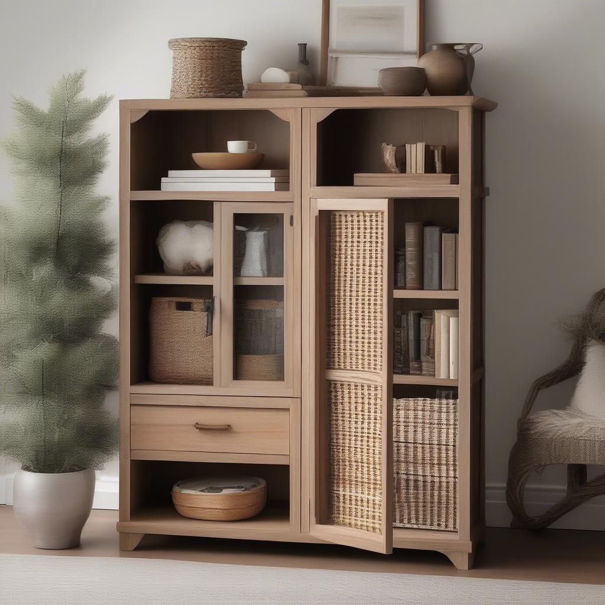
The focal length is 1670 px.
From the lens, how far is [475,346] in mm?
6214

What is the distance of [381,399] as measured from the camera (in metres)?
5.54

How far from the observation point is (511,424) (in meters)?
6.72

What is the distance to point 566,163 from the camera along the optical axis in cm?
653

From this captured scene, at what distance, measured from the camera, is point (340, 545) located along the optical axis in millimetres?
6121

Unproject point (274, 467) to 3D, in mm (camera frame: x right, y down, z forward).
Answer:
(-113, 661, 6708)

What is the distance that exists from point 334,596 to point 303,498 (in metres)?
0.68

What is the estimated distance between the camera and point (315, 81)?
6.69m

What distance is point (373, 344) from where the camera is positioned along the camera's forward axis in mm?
5617

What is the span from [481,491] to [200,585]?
1.37m

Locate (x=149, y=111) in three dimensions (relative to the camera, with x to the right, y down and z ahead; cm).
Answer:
(-57, -71, 618)

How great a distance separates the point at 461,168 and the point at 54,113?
1527mm

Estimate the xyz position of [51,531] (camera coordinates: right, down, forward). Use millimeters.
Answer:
(-915, 833, 6073)

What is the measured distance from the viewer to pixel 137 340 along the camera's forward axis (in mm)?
6222

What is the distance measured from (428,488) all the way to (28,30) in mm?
2747

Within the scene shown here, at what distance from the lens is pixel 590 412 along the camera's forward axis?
19.7ft

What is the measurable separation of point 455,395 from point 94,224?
1.49 metres

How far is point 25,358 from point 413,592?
1.72m
